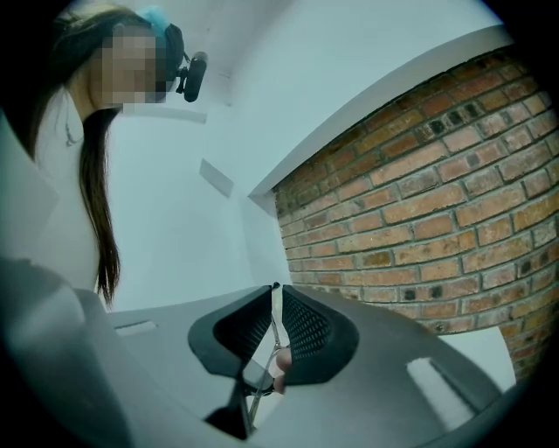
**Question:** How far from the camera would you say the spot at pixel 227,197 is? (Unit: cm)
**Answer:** 65.7

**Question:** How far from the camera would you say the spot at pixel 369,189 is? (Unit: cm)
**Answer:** 35.7

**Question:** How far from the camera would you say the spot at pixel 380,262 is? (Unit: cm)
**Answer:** 33.3

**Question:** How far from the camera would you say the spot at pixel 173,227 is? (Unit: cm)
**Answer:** 50.9

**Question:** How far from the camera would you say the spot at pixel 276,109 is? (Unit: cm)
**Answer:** 42.4

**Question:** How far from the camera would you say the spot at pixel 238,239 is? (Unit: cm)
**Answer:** 62.2

